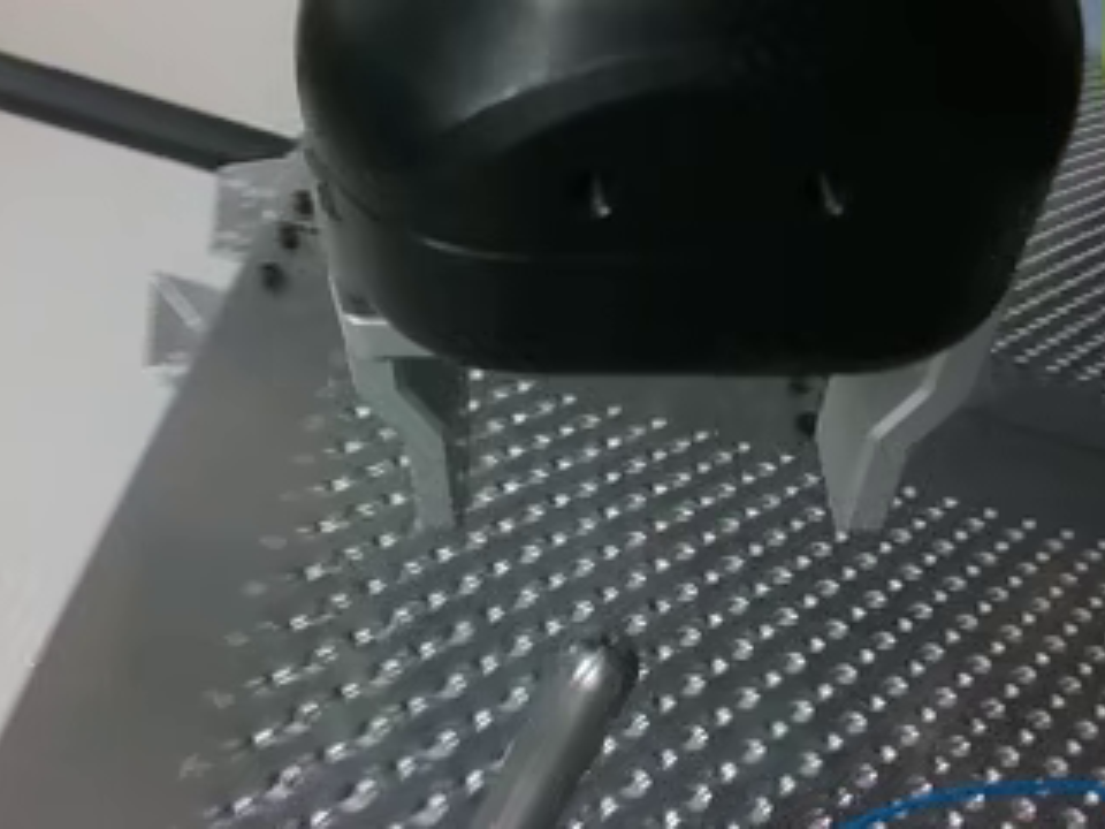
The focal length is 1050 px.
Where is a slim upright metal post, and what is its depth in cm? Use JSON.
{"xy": [568, 702], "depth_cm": 14.8}
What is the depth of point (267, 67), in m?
0.601
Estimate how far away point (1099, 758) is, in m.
0.386
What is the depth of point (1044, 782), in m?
0.359
